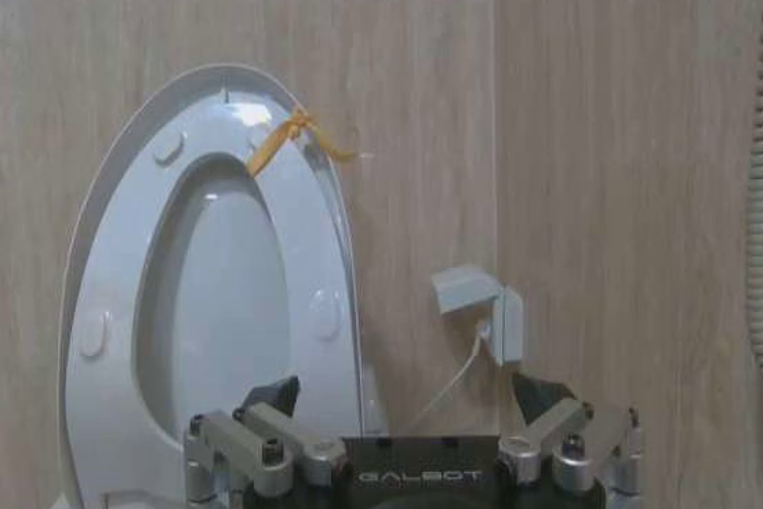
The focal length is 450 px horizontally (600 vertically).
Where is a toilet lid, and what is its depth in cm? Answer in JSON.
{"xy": [210, 287], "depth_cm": 62.6}
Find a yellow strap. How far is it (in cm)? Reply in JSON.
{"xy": [290, 128], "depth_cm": 60.3}
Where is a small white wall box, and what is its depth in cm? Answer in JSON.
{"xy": [461, 287], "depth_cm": 81.9}
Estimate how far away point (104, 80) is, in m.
0.862
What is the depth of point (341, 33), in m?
0.884
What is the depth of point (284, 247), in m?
0.591
